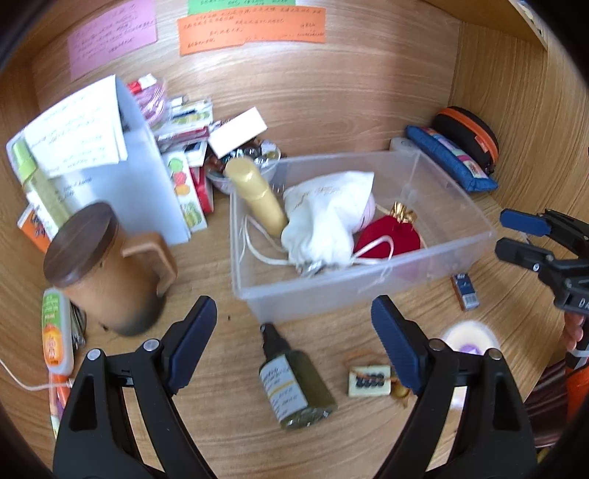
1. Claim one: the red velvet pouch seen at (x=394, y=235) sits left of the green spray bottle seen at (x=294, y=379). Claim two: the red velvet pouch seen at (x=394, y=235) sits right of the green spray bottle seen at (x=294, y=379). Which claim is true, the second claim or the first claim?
the second claim
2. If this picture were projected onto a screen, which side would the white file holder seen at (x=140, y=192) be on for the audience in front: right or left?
left
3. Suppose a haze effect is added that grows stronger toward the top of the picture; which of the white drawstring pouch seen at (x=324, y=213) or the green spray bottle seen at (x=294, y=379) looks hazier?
the white drawstring pouch
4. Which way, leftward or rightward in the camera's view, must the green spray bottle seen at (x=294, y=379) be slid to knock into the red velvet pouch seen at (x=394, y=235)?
rightward
